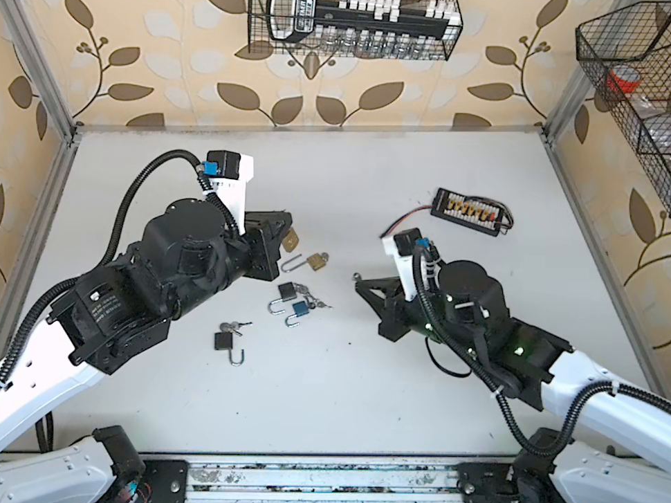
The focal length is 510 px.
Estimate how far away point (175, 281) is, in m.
0.458
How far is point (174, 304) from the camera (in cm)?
48.9
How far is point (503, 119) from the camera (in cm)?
124.6
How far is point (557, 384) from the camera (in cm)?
53.9
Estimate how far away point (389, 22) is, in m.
0.840
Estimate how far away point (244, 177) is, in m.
0.566
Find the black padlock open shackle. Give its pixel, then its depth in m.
(223, 340), 0.898 m
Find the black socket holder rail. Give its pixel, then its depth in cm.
(292, 18), 87.5 cm
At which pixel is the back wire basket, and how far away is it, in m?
(373, 8), 0.840 m
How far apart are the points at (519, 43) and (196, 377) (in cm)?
113.8
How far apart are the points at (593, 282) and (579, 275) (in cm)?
3.0
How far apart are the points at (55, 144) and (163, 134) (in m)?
0.279
